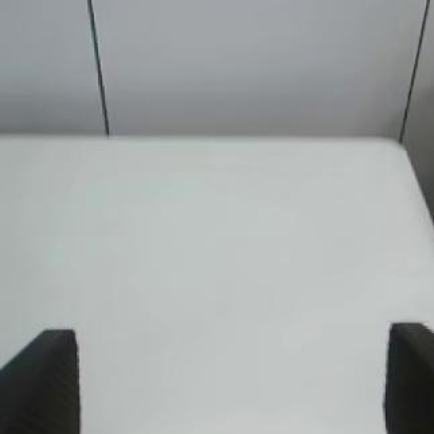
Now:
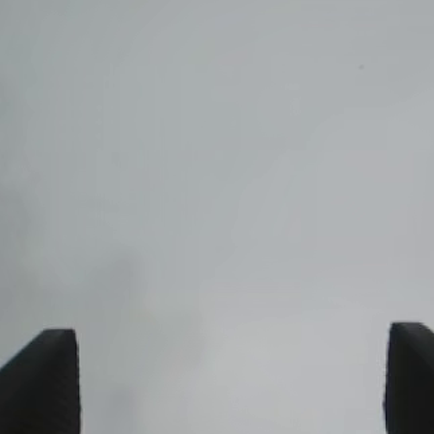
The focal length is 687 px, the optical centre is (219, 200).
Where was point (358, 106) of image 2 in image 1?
[310, 263]
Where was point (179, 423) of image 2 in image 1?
out of view
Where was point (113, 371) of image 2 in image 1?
out of view
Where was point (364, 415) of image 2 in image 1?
out of view
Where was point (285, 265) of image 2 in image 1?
[247, 390]
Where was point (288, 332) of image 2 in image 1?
out of view
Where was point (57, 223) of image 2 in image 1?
hidden
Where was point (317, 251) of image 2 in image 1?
[274, 380]
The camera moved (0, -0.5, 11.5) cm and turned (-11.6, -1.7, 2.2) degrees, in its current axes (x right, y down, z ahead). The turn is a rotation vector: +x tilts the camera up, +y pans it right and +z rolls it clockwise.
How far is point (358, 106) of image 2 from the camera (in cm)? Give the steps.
Match in image 1: (310, 263)
Lens distortion: small
Without the rotation = (310, 263) rotated by (11.6, 1.7, -2.2) degrees = (331, 119)
Parallax in x = 331 - 358 = -27 px
Pixels from centre = 331 - 219 = 112 px
Depth = (focal length × move right - pixels from centre × move ahead) / parallax = (687 × 0 - 112 × 11.5) / (-27) = (0 - 1288) / (-27) = -1288 / (-27) = 47.7 cm
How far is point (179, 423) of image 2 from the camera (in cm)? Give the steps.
Match in image 1: out of view, so can't triangulate
Estimated depth ≈ 33.8 cm
